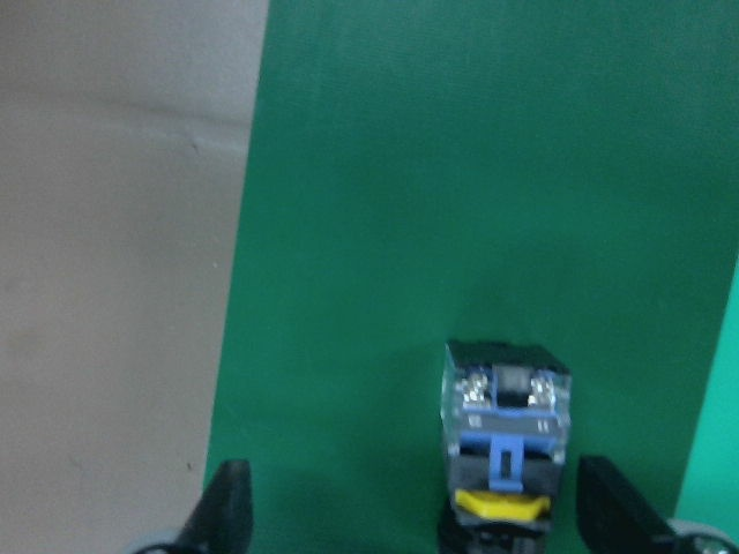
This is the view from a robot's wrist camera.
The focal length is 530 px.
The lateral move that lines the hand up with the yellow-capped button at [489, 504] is 1.9 cm to the right.
